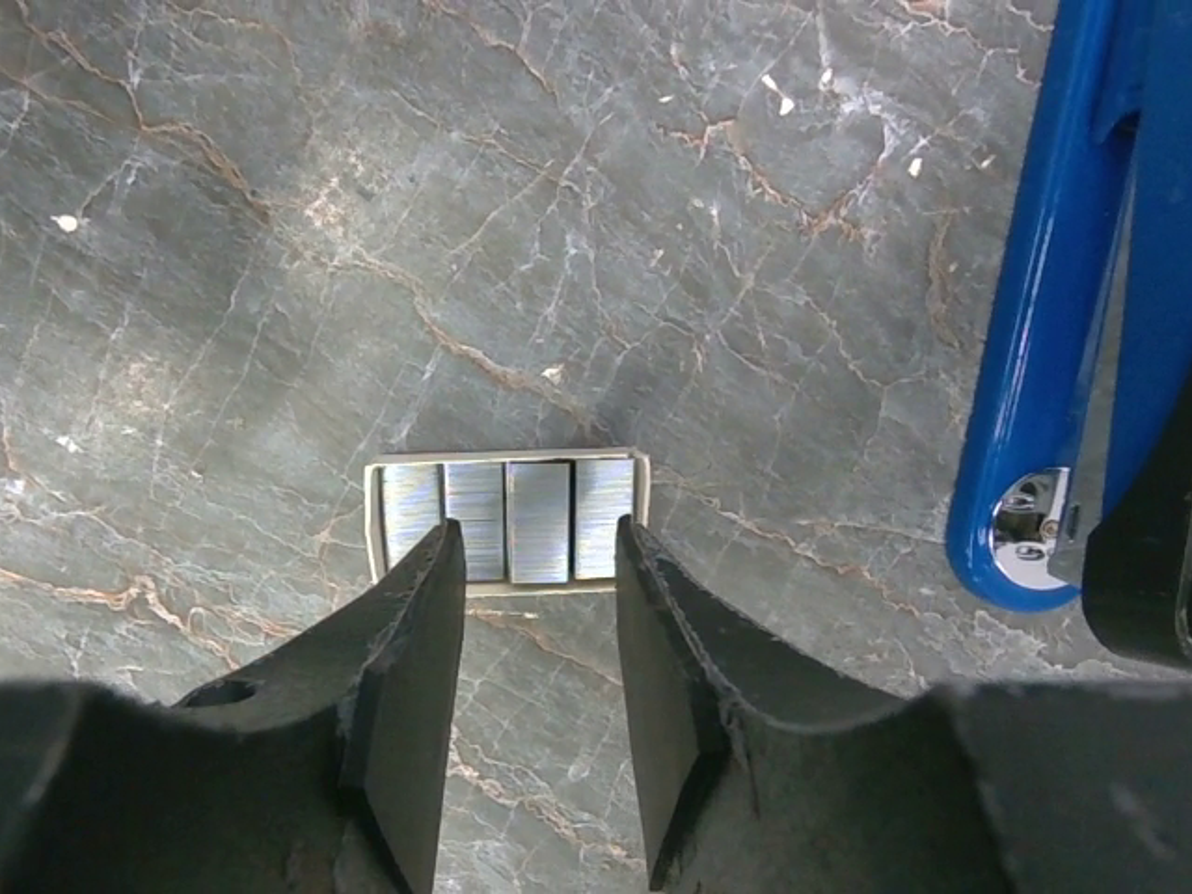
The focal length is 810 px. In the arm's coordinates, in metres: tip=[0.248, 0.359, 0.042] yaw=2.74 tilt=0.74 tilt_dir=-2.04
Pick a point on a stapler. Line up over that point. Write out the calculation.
Stapler: pixel (1146, 501)
Spot straight below the gripper: (533, 516)
Offset right in the image ≈ 0.104 m
Offset up in the image ≈ 0.009 m
Image right, in the arm's axes = (cos(yaw), sin(yaw)) = (cos(2.74), sin(2.74)) = (-0.920, 0.391)
Image up, in the arm's axes = (-sin(yaw), cos(yaw)) = (-0.391, -0.920)
Move = offset right * image right + offset up * image up = 0.104 * (-0.920, 0.391) + 0.009 * (-0.391, -0.920) = (-0.099, 0.032) m
Goal = tip + move = (0.248, 0.359) + (-0.099, 0.032) = (0.149, 0.391) m
Distance to move = sqrt((-0.099)^2 + 0.032^2) = 0.104 m
Lined up already (within 0.02 m)? 0.104 >= 0.02, so no
